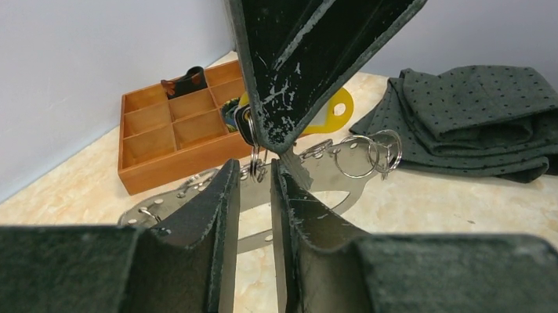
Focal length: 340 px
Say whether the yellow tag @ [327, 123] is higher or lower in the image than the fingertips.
higher

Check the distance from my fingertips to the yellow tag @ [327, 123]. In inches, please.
1.5 in

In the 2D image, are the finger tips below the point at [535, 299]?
nope

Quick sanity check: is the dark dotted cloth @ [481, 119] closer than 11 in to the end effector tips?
nope

